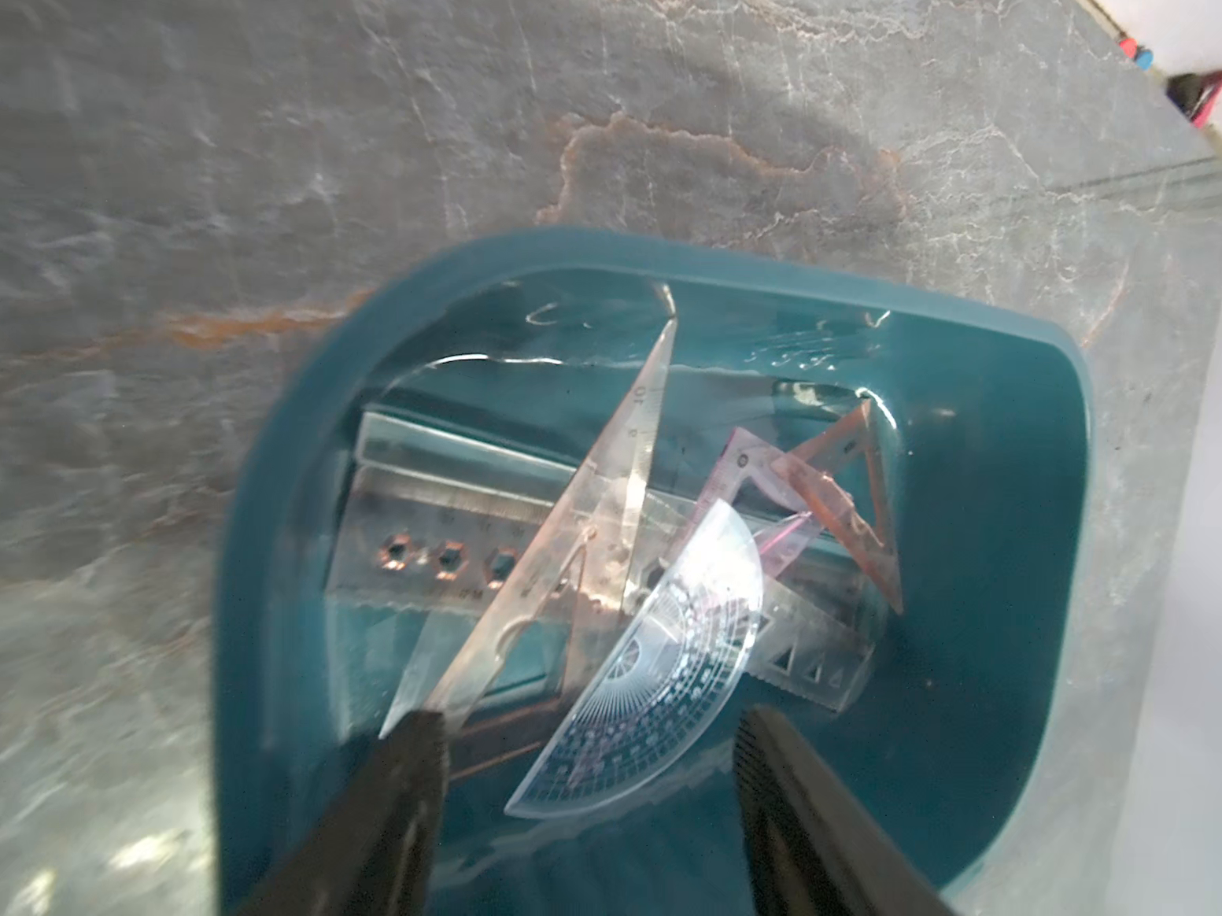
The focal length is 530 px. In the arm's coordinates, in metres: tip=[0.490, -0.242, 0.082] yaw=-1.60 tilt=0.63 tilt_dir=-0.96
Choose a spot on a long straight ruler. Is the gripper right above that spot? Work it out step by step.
Long straight ruler: pixel (474, 496)
Spot straight below the gripper: (476, 620)
Error right in the image: about -0.001 m
Error up in the image: about 0.032 m
Image right, in the arm's axes = (cos(yaw), sin(yaw)) = (cos(-1.60), sin(-1.60)) = (-0.029, -1.000)
Image up, in the arm's axes = (-sin(yaw), cos(yaw)) = (1.000, -0.029)
Move = error right * image right + error up * image up = -0.001 * (-0.029, -1.000) + 0.032 * (1.000, -0.029) = (0.032, 0.000) m
Target = tip + move = (0.490, -0.242) + (0.032, 0.000) = (0.522, -0.242) m
Distance to move = sqrt(0.032^2 + 0.000^2) = 0.032 m
Lined up (within 0.02 m)? 0.032 >= 0.02, so no
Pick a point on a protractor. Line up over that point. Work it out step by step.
Protractor: pixel (670, 651)
Spot straight below the gripper: (476, 620)
Error right in the image: about 0.061 m
Error up in the image: about -0.020 m
Image right, in the arm's axes = (cos(yaw), sin(yaw)) = (cos(-1.60), sin(-1.60)) = (-0.029, -1.000)
Image up, in the arm's axes = (-sin(yaw), cos(yaw)) = (1.000, -0.029)
Move = error right * image right + error up * image up = 0.061 * (-0.029, -1.000) + (-0.020) * (1.000, -0.029) = (-0.022, -0.060) m
Target = tip + move = (0.490, -0.242) + (-0.022, -0.060) = (0.468, -0.302) m
Distance to move = sqrt((-0.022)^2 + (-0.060)^2) = 0.064 m
Lined up before the move (within 0.02 m)? 0.064 >= 0.02, so no
